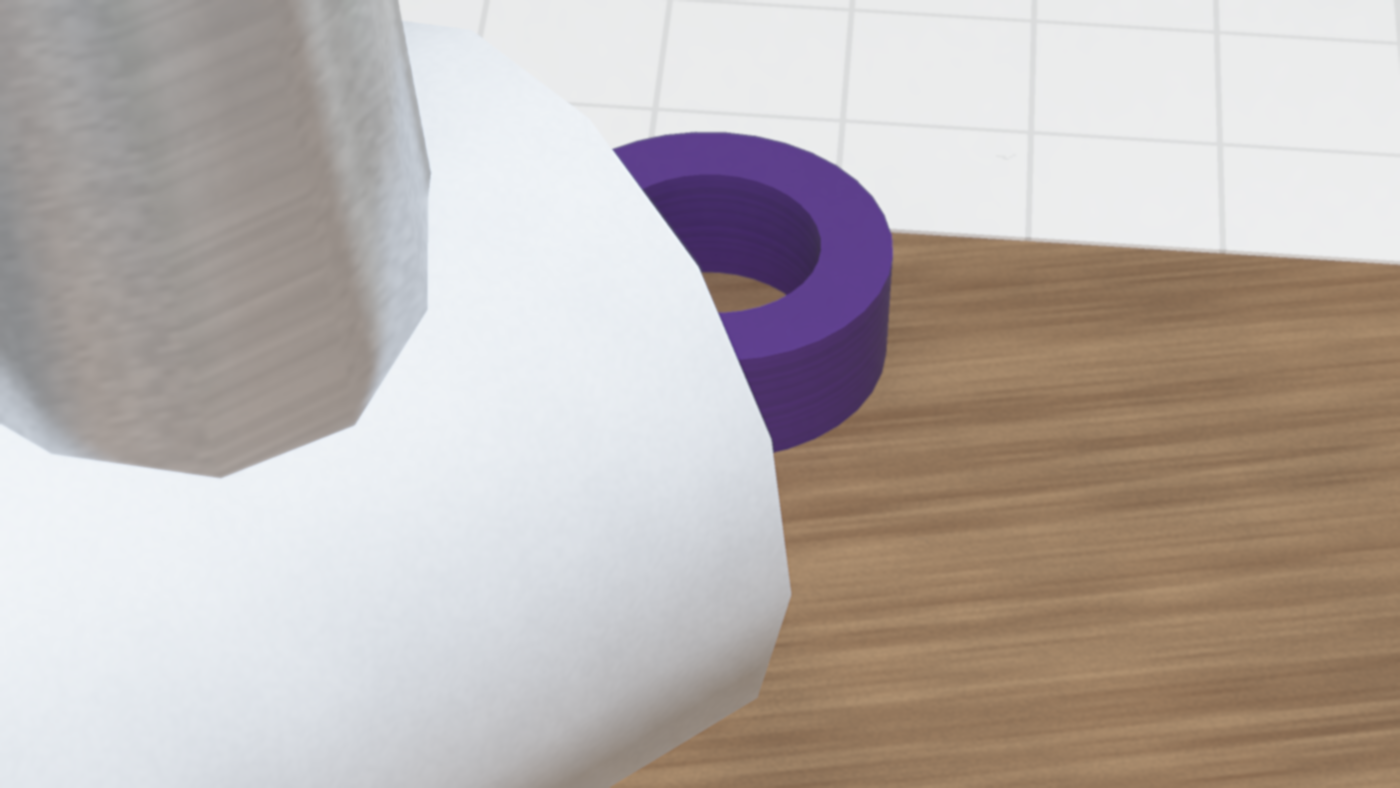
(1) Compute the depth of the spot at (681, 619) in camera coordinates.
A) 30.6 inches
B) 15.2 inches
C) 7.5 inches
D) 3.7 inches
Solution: B
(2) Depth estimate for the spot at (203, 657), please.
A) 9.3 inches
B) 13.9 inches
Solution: B
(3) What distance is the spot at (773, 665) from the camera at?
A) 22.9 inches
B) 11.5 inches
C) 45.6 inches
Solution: A
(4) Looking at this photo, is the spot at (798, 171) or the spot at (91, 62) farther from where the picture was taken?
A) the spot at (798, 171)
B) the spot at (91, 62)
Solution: A
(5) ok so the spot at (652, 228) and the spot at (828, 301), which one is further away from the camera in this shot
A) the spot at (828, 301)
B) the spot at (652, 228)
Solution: A
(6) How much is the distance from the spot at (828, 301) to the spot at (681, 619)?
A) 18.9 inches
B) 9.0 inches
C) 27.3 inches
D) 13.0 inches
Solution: B
